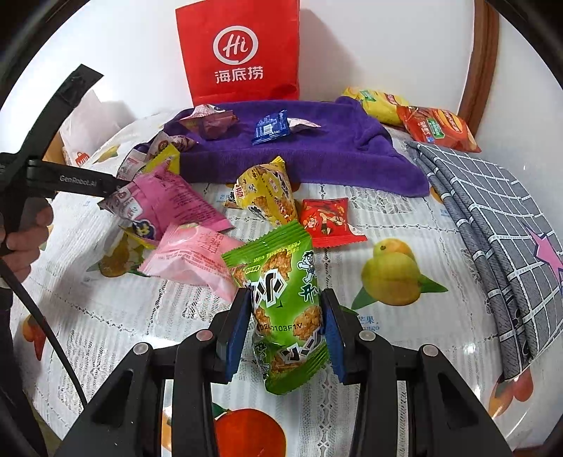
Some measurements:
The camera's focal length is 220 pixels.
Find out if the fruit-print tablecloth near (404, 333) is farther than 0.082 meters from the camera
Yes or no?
yes
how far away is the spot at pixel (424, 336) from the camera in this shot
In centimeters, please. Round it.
It's roughly 12 centimeters from the lens.
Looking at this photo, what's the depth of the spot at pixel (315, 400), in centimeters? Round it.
The depth is 10 centimeters.
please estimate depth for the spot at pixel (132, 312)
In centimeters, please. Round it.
Maybe 13 centimeters.
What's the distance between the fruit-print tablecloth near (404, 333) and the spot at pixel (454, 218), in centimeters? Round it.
I get 15 centimeters.
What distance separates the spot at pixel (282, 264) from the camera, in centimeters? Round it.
10 centimeters from the camera.
